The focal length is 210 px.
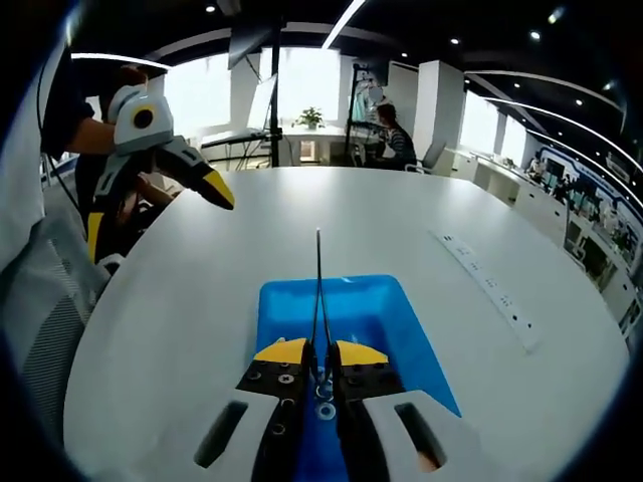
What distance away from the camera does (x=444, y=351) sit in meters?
0.170

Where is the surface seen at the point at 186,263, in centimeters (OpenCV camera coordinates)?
(-19.6, 2.6, 25.9)

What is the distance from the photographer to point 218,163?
377.7 centimetres

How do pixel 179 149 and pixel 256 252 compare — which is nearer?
pixel 179 149

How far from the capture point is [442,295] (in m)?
0.236

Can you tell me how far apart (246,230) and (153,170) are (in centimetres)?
18.5

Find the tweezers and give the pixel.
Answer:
(317, 271)

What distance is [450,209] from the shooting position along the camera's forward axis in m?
0.479

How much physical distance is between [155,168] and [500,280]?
0.526m

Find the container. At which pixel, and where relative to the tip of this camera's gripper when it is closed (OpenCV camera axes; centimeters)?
(371,311), offset (4.4, 0.5, 7.7)

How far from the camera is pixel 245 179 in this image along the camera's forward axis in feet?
1.883

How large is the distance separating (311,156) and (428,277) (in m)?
3.604

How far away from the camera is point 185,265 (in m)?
0.255

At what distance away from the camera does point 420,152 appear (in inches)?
142.51

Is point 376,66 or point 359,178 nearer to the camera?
point 359,178

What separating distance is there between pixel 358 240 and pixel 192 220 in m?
0.319

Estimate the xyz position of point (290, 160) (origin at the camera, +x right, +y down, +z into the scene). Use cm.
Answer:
(-39.8, -106.3, 247.5)

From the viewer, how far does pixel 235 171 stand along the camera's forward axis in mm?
653

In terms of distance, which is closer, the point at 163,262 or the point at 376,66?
the point at 163,262
